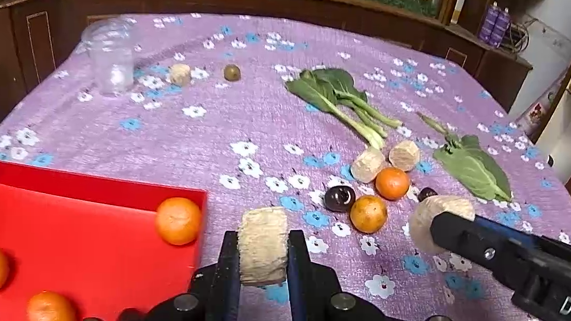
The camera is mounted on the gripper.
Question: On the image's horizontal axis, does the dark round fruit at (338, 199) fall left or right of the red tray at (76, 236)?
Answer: right

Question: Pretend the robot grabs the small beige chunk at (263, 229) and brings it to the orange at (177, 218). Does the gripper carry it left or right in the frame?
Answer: left

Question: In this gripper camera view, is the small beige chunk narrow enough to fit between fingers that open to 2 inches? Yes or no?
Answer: yes

